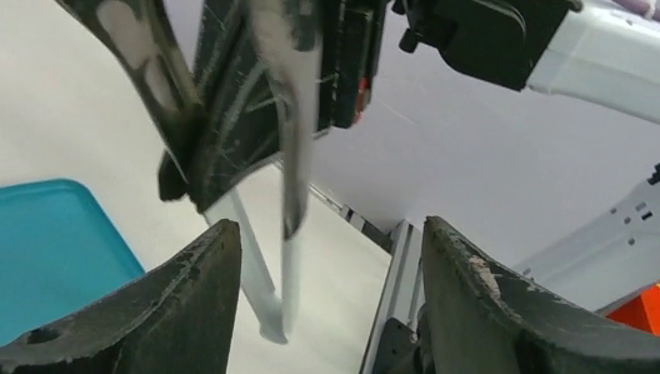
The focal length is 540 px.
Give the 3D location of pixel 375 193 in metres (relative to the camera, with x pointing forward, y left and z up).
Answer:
(0.818, -0.069, -0.009)

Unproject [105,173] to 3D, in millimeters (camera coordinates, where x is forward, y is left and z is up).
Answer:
(551, 228, 14)

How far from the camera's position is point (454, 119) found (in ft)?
2.401

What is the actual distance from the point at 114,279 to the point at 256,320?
14.3cm

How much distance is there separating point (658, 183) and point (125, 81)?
576 millimetres

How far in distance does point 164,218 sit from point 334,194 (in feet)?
1.063

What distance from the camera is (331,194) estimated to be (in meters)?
0.824

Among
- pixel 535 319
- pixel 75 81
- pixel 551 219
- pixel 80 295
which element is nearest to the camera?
pixel 535 319

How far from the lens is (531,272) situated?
0.460 meters

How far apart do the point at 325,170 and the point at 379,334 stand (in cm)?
28.2

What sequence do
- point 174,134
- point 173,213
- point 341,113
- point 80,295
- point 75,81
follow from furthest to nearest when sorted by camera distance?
point 75,81
point 173,213
point 80,295
point 341,113
point 174,134

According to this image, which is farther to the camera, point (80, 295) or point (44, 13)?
point (44, 13)

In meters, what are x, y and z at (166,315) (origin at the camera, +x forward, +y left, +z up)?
(0.084, 0.025, -0.020)

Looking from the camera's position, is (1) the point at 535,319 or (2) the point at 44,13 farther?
(2) the point at 44,13

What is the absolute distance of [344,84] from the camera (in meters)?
0.222

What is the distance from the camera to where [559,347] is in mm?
65

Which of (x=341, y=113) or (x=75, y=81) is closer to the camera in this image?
(x=341, y=113)

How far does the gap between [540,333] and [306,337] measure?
51.4 centimetres

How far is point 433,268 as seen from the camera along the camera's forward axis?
12.9cm

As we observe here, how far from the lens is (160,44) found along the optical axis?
0.139 m

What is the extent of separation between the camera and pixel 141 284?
98 millimetres

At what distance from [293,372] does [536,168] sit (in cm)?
43.3

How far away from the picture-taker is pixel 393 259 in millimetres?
747
